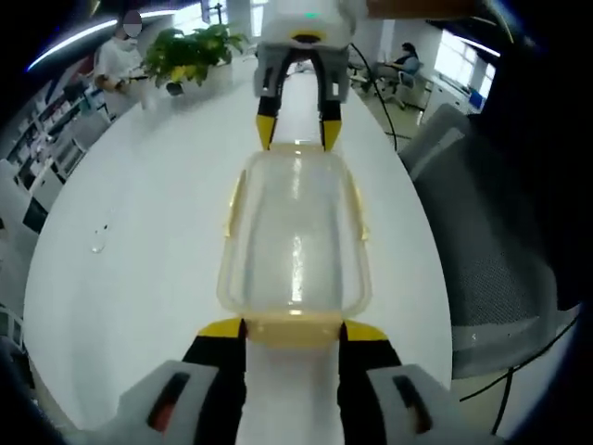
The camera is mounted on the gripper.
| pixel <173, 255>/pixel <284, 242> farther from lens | pixel <173, 255> |
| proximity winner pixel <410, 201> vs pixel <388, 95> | pixel <410, 201> |
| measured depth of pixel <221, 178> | 30 cm |
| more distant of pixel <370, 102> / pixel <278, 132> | pixel <370, 102> |
